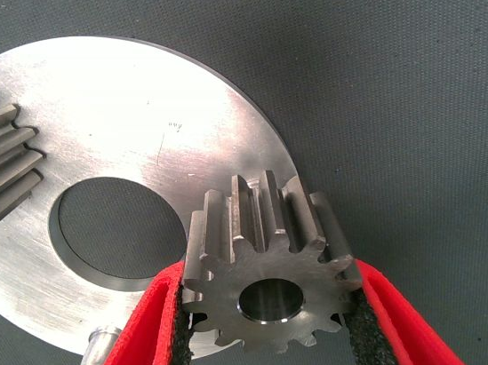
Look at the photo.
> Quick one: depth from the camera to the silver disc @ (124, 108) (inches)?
Roughly 4.1 in.
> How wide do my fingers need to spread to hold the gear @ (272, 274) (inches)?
Roughly 1.6 in.
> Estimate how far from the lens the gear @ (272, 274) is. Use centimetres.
Roughly 7.6 cm.
